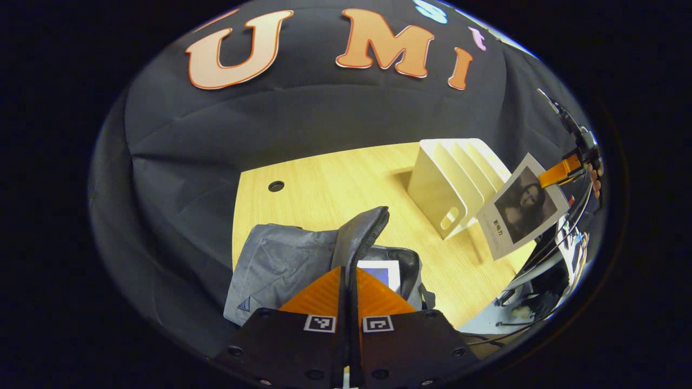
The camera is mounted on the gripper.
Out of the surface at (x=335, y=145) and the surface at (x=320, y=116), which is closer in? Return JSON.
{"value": "surface at (x=320, y=116)"}

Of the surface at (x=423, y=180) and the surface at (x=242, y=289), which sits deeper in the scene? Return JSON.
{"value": "surface at (x=423, y=180)"}

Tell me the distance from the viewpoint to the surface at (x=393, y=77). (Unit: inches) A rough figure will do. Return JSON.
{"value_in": 18}

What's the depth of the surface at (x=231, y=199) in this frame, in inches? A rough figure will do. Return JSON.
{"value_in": 25}

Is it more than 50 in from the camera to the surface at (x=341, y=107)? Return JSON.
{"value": false}

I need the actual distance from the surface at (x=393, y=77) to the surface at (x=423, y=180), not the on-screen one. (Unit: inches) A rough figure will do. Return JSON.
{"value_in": 18}

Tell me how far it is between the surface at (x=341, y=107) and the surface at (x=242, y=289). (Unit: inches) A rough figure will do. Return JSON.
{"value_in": 27}

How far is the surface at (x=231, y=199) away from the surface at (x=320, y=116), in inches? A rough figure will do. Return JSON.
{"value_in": 21}

